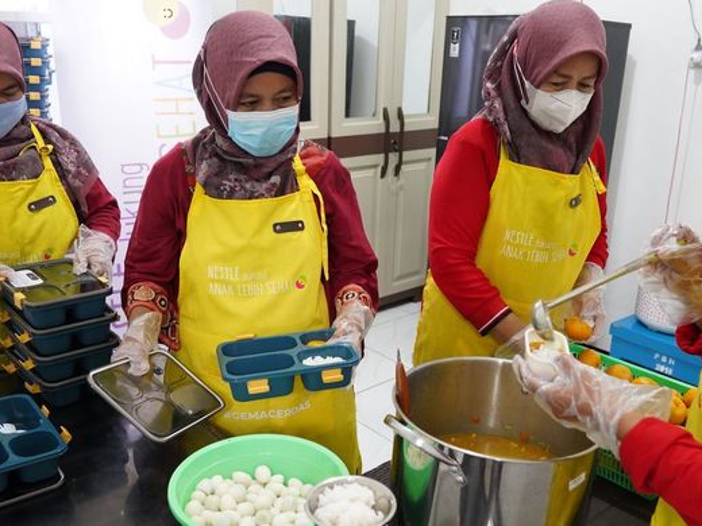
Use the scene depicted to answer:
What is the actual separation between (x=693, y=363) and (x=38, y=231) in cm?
261

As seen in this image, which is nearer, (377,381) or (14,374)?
(14,374)

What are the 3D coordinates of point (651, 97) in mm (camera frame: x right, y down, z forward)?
(1510, -831, 3264)

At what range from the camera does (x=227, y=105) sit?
1.45 meters

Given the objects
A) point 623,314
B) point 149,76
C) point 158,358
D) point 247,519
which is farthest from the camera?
point 623,314

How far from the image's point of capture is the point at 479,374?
127 centimetres

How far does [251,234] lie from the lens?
149 cm

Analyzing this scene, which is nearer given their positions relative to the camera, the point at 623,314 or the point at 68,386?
the point at 68,386

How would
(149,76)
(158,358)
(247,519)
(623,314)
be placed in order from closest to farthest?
(247,519)
(158,358)
(149,76)
(623,314)

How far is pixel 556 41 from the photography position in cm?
151

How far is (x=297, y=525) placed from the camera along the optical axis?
1055mm

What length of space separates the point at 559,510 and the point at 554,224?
0.91 metres

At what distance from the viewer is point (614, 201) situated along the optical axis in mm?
3522

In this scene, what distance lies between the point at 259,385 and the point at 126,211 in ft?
6.95

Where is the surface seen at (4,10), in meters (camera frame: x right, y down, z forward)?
(-1.46, -1.07, 2.75)

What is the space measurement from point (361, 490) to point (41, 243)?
1.25 metres

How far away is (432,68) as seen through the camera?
4.02 metres

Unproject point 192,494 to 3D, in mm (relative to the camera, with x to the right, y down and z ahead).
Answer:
(-267, 389, 1096)

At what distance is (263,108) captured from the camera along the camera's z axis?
147 centimetres

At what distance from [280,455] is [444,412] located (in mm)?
336

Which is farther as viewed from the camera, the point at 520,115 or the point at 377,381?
the point at 377,381

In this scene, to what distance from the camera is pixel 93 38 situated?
9.08 feet

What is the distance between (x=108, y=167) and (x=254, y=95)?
171 centimetres
